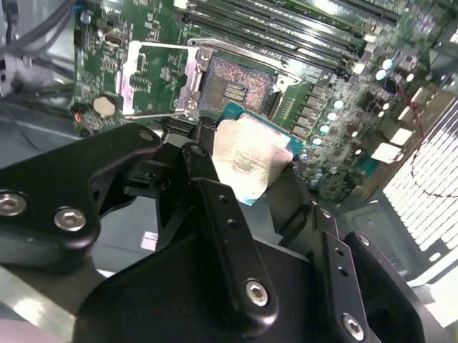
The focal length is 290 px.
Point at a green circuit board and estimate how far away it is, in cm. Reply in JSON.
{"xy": [318, 67], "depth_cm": 24.4}
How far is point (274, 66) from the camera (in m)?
0.243
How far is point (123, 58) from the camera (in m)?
0.245
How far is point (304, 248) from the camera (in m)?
0.103
